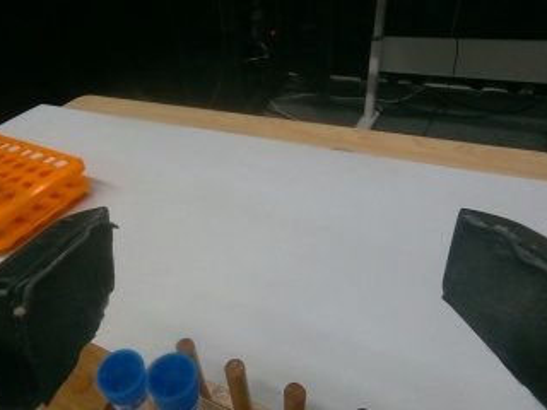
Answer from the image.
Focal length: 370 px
the spot at (243, 55) camera range (metres) = 1.72
Euclidean the spot at (470, 117)–the spot at (60, 354) (metres) = 2.02
distance camera to the spot at (60, 354) (metres) = 0.06
more distant: the spot at (296, 323) or the spot at (470, 117) = spot at (470, 117)
distance from camera to the spot at (269, 24) (metres) = 2.06
the spot at (313, 251) depth from viewpoint (metres) = 0.33
the spot at (476, 137) observed depth (metres) = 1.65
